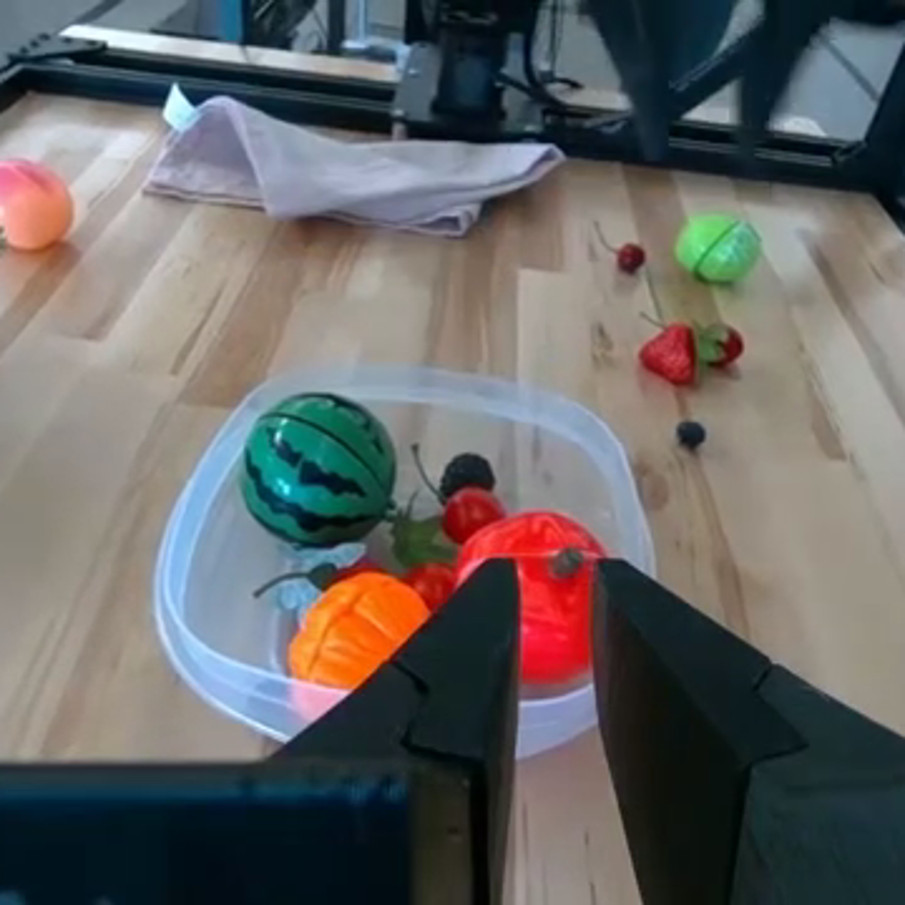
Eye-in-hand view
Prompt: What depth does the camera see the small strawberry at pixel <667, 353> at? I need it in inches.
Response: Around 18.3 in.

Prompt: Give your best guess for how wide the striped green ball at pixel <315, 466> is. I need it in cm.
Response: I'd put it at 5.9 cm.

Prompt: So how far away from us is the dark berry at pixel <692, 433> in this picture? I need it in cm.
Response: Approximately 42.5 cm.

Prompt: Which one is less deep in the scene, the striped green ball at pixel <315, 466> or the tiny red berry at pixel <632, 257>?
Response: Going with the striped green ball.

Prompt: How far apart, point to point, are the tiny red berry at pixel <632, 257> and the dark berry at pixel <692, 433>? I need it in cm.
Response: That's roughly 19.1 cm.

